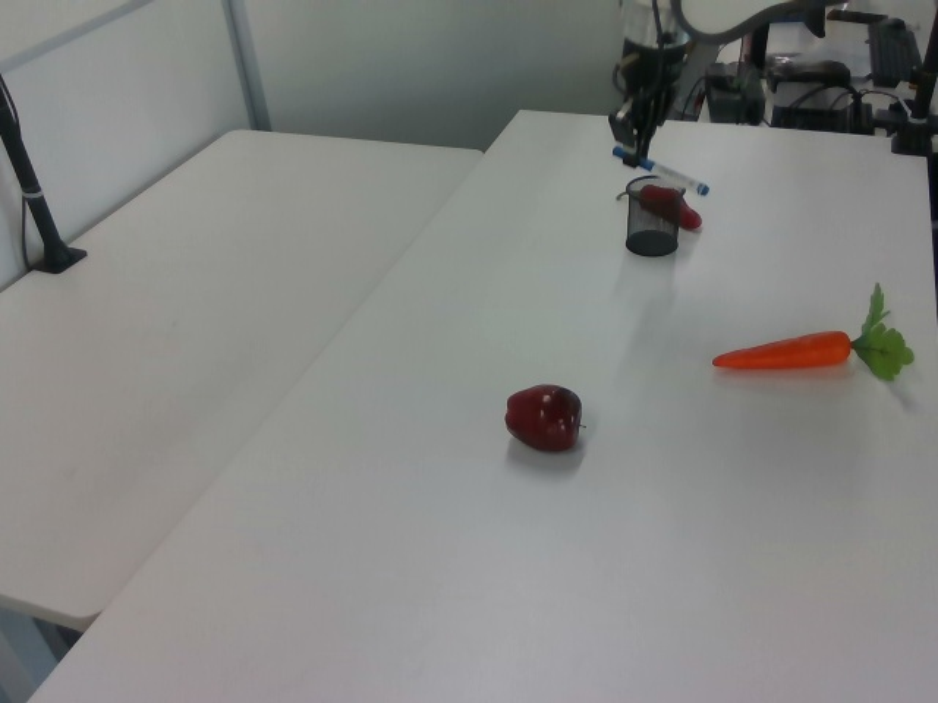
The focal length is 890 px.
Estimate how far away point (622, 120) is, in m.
1.105
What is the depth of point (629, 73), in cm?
109.3
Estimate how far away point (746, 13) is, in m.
0.893
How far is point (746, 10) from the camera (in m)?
0.890
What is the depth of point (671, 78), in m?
1.087
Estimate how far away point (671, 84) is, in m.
1.094
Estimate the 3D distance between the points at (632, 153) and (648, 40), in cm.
16.6
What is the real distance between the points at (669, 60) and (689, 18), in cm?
14.8
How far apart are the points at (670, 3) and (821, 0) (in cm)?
19.2
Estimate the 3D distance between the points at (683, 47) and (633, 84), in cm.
7.1
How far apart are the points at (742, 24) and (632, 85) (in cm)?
20.9
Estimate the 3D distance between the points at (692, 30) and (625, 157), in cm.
26.7
